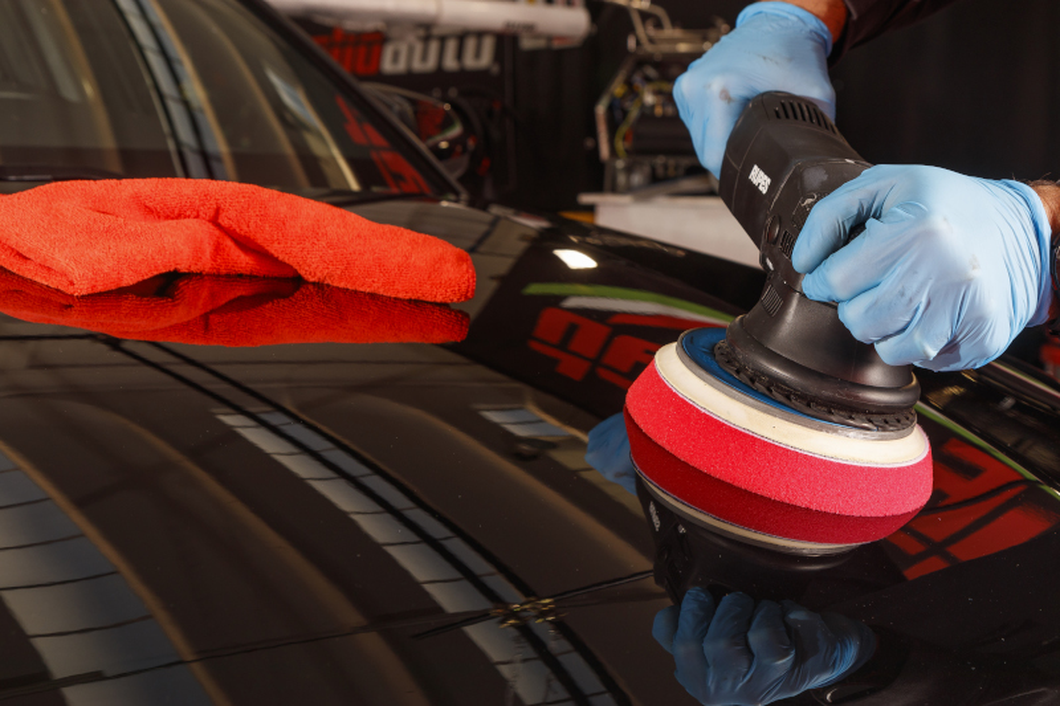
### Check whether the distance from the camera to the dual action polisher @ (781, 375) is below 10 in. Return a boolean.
False

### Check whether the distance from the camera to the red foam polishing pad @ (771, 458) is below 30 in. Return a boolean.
True

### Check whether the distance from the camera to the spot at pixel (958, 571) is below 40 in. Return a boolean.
True

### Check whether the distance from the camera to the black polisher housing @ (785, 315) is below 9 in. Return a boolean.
False

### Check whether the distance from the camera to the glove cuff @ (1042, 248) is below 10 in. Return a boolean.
False

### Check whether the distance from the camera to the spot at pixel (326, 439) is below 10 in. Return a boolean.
False

